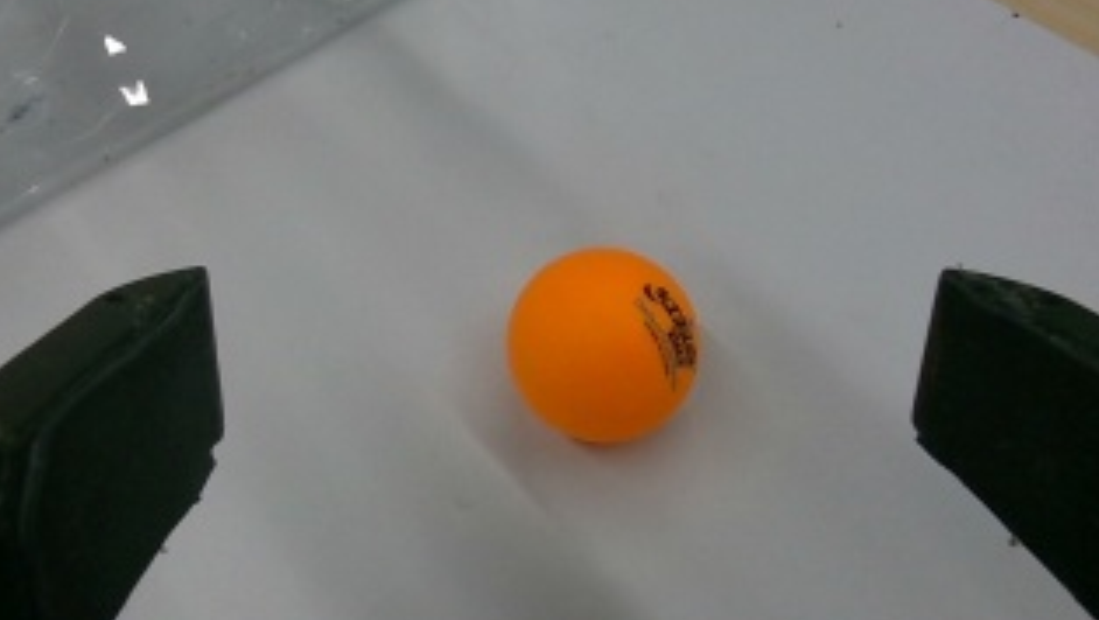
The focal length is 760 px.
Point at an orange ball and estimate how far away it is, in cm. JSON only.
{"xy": [603, 348], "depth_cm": 14.2}
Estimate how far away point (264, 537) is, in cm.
15.6
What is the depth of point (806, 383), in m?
0.176
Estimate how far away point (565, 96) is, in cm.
22.3
